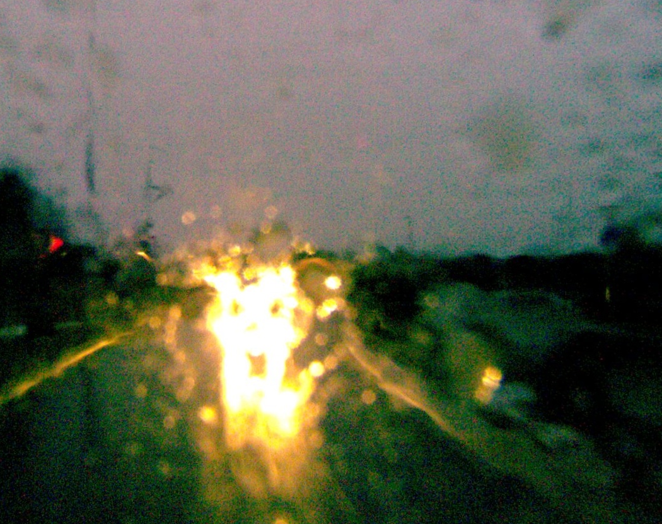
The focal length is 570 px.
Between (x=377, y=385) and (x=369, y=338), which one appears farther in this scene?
(x=369, y=338)

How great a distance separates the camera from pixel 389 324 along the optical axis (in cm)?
1186

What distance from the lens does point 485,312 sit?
38.9m

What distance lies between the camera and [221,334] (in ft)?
60.5

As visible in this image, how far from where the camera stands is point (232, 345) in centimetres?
1855

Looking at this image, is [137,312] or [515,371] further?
[137,312]

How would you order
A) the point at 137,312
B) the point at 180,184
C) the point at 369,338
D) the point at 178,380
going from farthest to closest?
the point at 180,184, the point at 137,312, the point at 369,338, the point at 178,380

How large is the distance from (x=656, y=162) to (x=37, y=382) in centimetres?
2253

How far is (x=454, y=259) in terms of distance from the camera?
198 feet

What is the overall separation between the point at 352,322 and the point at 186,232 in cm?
1513

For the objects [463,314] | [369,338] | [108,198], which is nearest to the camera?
[369,338]

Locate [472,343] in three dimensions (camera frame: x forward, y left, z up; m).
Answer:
(13.30, -2.74, -1.71)

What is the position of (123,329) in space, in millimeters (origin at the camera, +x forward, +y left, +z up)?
(12501, 4742, -1567)

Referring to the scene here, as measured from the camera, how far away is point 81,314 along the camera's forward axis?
14.3 m

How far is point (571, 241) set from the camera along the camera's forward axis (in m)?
24.6

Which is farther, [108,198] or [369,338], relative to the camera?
[108,198]

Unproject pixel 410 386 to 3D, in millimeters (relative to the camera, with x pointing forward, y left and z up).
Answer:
(7964, -916, -1598)

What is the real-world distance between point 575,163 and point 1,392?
22409mm

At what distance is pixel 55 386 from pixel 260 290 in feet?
38.3

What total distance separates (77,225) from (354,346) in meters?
22.3

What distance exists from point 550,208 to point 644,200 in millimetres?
2727

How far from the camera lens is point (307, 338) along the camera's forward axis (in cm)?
1307

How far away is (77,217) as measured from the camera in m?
28.6
